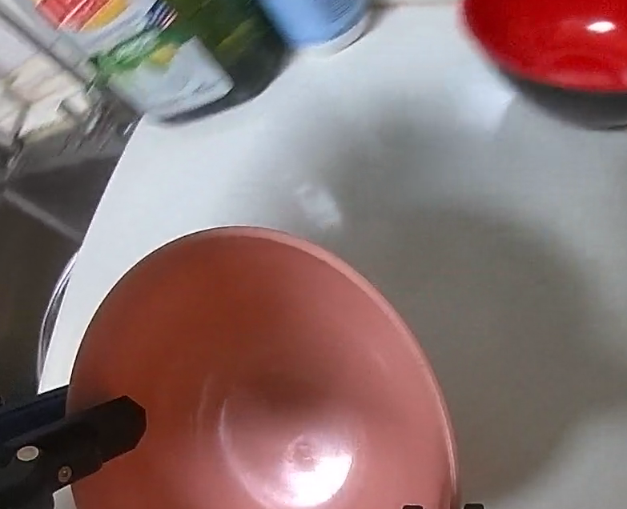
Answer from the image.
Operator: Does pixel [545, 441] sit beyond the 43 cm mark from the camera?
Robot: Nope.
Operator: For this image, determine the depth of pixel [459, 287]. Answer in a sentence.
Robot: Pixel [459, 287] has a depth from the camera of 22 cm.
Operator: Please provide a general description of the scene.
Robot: A pink bowl is in the foreground above a white surface, with black gripper parts at its left rim. A bright red bowl is at the upper right, and a green container with a colourful label and a light blue container stand along the top edge.
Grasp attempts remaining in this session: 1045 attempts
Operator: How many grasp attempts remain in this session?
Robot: 1045 attempts
Operator: Is the red bowl at [585, 33] more in the foreground than the pink bowl at [265, 429]?
Robot: Nope.
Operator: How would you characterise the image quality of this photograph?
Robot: The image is somewhat soft and blurred, with bright reflections on the glossy surfaces.
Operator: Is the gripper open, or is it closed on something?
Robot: Closed on a bowl's rim
